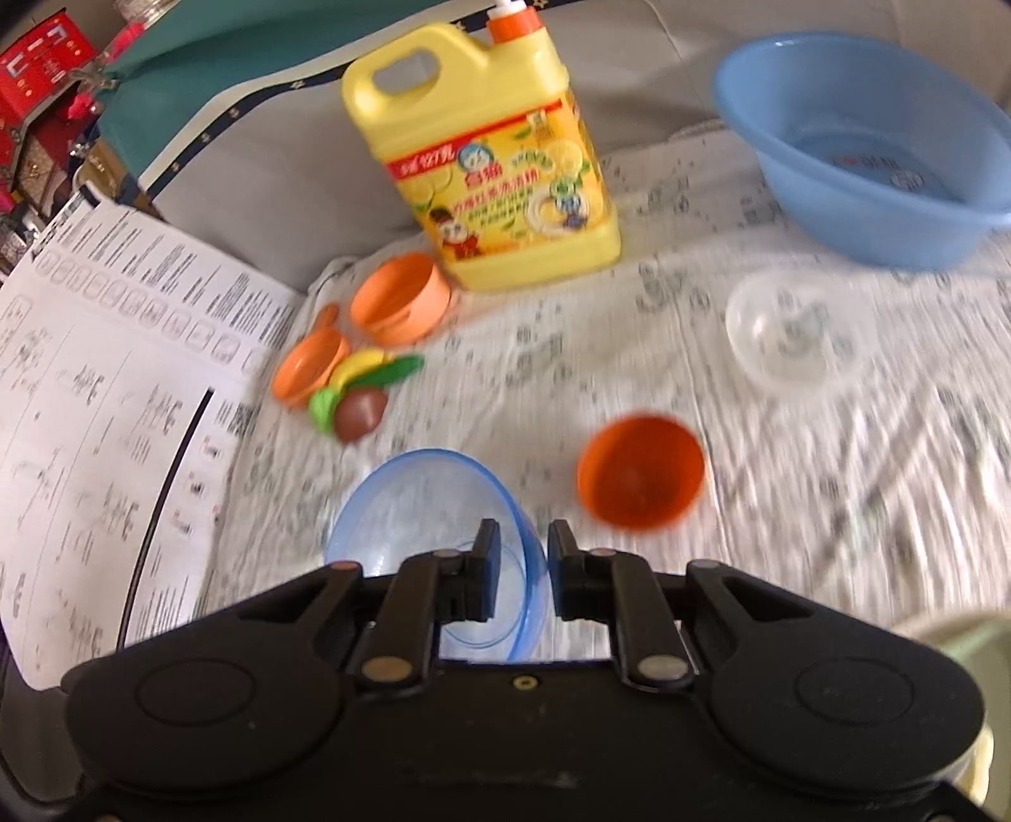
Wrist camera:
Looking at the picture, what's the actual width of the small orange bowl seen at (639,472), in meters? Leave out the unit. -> 0.066
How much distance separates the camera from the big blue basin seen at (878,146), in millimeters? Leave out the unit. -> 297
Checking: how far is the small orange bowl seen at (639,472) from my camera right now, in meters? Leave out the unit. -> 0.253
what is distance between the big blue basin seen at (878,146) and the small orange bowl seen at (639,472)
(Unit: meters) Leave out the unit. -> 0.405
